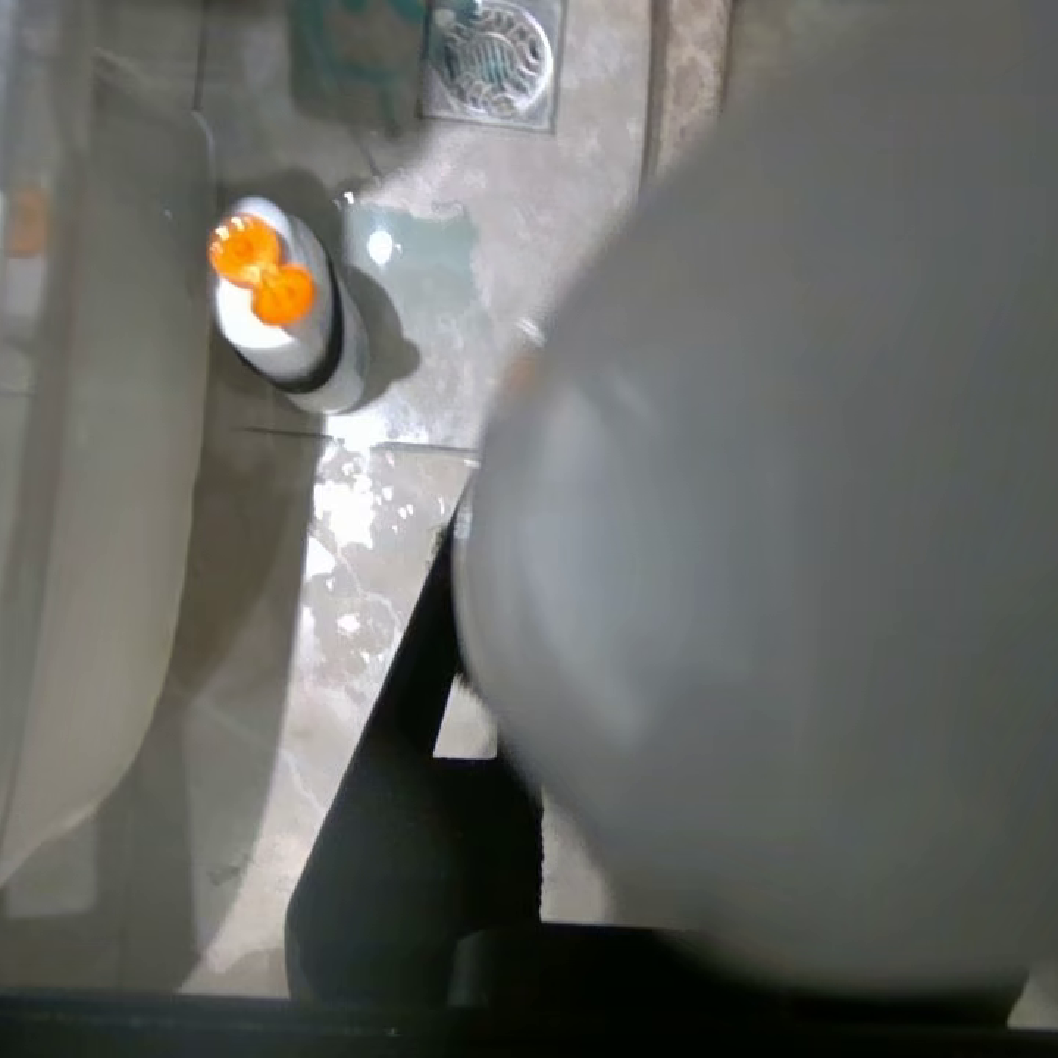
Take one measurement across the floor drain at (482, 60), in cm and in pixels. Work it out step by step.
Actual span ~ 9.7 cm
Edge pixels: (428, 57), (555, 66)
Span in pixels = sqrt((555 - 428)**2 + (66 - 57)**2) = 127 px
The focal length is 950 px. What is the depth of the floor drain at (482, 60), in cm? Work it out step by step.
Distance from the camera = focal length * actual span / span in pixels = 950 * 9.7 / 127 = 72.6 cm
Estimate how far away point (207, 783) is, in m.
0.69
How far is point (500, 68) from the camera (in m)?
0.71
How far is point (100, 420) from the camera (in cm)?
54.8
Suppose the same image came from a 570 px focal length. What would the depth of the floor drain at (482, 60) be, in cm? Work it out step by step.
Distance from the camera = focal length * actual span / span in pixels = 570 * 9.7 / 127 = 43.5 cm
